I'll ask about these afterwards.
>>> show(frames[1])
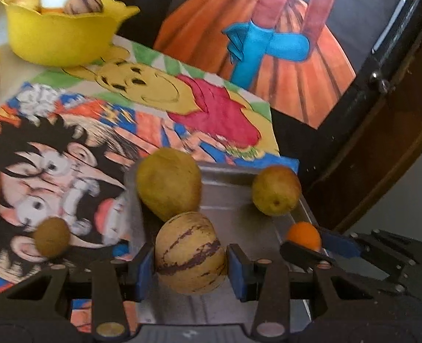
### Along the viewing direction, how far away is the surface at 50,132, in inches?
The surface at 50,132 is at a depth of 9.7in.

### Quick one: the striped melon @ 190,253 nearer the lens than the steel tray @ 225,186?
yes

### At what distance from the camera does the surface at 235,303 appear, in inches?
The camera depth at the surface at 235,303 is 7.9in.

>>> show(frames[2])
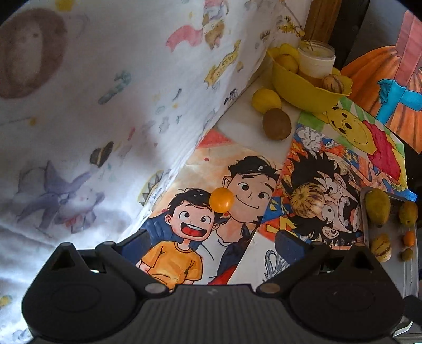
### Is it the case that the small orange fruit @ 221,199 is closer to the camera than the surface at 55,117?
no

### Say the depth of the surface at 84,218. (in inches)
From the viewpoint of this photo, the surface at 84,218 is 4.5in away.

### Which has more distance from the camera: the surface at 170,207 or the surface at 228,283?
Of the surface at 228,283 and the surface at 170,207, the camera is farther from the surface at 170,207.

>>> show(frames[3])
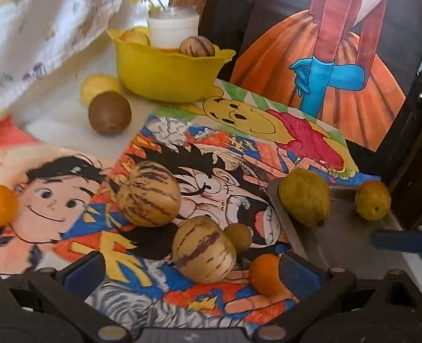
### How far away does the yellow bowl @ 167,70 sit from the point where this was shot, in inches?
In this image, the depth of the yellow bowl @ 167,70 is roughly 14.7in.

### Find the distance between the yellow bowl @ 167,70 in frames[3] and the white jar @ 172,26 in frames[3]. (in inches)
The estimated distance from the white jar @ 172,26 in frames[3] to the yellow bowl @ 167,70 in frames[3] is 2.9in.

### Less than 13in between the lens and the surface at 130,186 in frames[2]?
yes

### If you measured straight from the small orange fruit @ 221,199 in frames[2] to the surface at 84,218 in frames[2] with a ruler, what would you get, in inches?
Straight-line distance, the small orange fruit @ 221,199 in frames[2] to the surface at 84,218 in frames[2]: 7.0in.

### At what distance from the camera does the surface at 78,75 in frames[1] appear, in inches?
By my estimate, the surface at 78,75 in frames[1] is 13.8in from the camera.

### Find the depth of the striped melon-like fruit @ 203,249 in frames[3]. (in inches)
The range from the camera to the striped melon-like fruit @ 203,249 in frames[3] is 6.8in.

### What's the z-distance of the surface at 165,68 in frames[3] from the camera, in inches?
The range from the camera to the surface at 165,68 in frames[3] is 14.6in.

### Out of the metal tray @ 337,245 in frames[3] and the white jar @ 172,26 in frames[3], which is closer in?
Looking at the metal tray @ 337,245 in frames[3] and the white jar @ 172,26 in frames[3], what sits nearer the lens is the metal tray.

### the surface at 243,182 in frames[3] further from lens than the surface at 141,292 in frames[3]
yes

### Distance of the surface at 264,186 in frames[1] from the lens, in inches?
The surface at 264,186 in frames[1] appears at a camera distance of 10.4in.

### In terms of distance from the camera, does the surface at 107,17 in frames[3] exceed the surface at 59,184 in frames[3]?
yes

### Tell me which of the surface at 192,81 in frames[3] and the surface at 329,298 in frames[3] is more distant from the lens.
Of the surface at 192,81 in frames[3] and the surface at 329,298 in frames[3], the more remote from the camera is the surface at 192,81 in frames[3].

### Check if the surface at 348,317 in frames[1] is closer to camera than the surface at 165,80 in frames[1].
yes

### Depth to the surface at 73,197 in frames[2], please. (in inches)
Looking through the camera, the surface at 73,197 in frames[2] is about 3.8in away.

